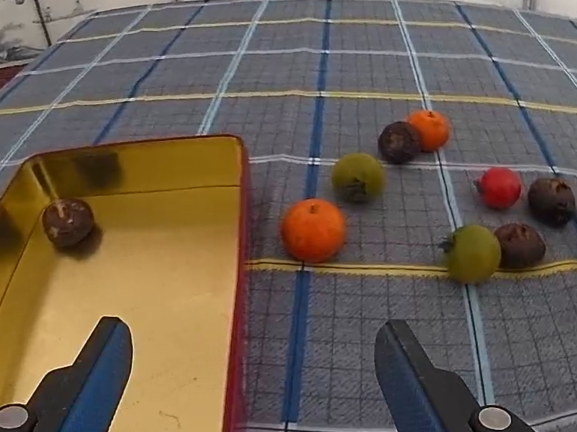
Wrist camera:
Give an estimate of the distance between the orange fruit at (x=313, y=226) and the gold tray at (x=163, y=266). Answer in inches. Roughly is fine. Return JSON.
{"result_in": 4}
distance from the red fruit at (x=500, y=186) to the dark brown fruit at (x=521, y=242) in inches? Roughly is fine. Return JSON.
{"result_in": 2}
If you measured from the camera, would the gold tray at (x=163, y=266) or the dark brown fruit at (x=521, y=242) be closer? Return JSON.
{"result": "dark brown fruit"}
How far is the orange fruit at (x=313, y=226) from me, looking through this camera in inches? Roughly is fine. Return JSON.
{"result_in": 11}
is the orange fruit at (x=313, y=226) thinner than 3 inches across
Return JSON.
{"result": true}
